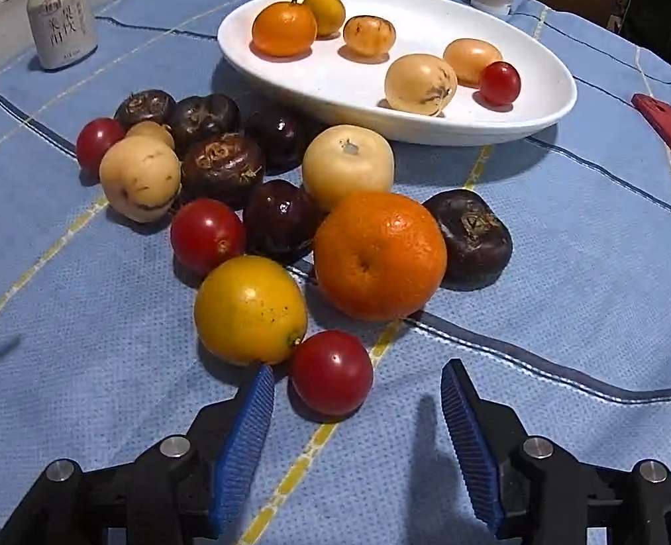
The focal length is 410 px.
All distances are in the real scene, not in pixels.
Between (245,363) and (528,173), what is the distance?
19.1 cm

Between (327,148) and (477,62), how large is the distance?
153 millimetres

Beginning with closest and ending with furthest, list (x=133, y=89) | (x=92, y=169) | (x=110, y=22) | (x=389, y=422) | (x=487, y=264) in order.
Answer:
(x=389, y=422)
(x=487, y=264)
(x=92, y=169)
(x=133, y=89)
(x=110, y=22)

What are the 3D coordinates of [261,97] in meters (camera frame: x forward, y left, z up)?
(0.244, 0.049, 0.113)

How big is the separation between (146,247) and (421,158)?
0.150 m

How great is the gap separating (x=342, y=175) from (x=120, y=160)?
3.85 inches

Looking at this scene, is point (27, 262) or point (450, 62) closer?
point (27, 262)

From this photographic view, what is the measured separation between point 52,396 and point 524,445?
0.522 ft

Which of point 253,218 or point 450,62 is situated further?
point 450,62

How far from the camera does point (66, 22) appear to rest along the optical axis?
0.841ft

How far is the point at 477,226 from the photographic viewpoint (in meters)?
0.162

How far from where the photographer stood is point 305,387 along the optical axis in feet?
0.405

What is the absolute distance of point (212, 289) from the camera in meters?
0.124

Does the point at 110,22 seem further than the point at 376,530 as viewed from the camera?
Yes

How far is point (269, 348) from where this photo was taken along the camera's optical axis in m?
0.122

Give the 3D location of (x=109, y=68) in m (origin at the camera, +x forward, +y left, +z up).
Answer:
(0.281, 0.198, 0.173)

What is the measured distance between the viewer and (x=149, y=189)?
6.15 inches

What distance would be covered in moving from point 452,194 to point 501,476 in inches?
5.06

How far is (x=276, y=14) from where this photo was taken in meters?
0.235

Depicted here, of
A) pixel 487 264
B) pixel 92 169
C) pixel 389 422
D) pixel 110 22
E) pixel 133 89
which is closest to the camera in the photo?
pixel 389 422

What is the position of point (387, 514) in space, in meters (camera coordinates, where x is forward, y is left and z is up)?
(0.113, -0.015, -0.077)

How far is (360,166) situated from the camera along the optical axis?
0.166m

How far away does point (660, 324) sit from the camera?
0.515ft
